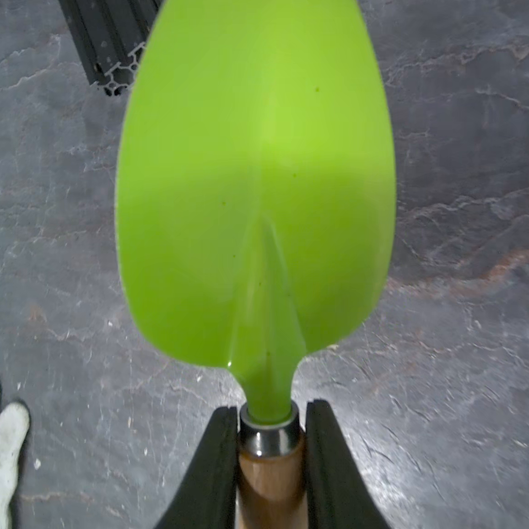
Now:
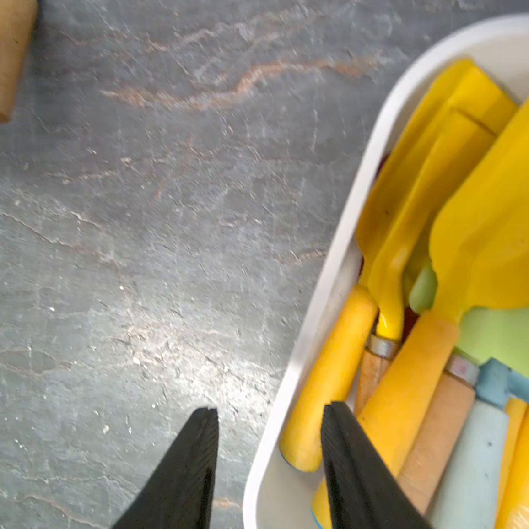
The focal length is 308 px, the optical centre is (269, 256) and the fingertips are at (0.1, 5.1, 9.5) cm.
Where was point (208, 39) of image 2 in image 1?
[446, 215]
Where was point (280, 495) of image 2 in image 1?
out of view
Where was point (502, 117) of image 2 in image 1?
out of view
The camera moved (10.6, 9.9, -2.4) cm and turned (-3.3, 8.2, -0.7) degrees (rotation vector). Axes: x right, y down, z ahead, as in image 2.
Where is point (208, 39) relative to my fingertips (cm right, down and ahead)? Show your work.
Same point in image 1: (446, 215)
Lens distortion: small
Corrected for the turn = (446, 215) rotated by (3.3, -8.2, 0.7) degrees = (393, 202)
Shift in x = 393 − 208 = 185 px
Pixels from centre = 393 − 269 = 124 px
Depth = (focal length × move right − pixels from centre × move ahead) / shift = (308 × 10.6 − 124 × (-2.4)) / 185 = (3264.8 − (-297.6)) / 185 = 3562.4 / 185 = 19.3 cm
Right of the camera ≈ -3.8 cm
Down from the camera ≈ -12.7 cm
From the fingertips = (right, down, depth) − fingertips = (-3.8, -12.7, 19.3) − (0.1, 5.1, 9.5) = (-3.9, -17.8, 9.8) cm
Between the fingers? no
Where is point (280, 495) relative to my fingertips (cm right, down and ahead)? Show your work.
Same point in image 1: out of view, so can't triangulate
Depth by eye ≈ 14.9 cm
Right of the camera ≈ 0.5 cm
Down from the camera ≈ 10.8 cm
From the fingertips = (right, down, depth) − fingertips = (0.5, 10.8, 14.9) − (0.1, 5.1, 9.5) = (0.4, 5.7, 5.4) cm
Between the fingers? no
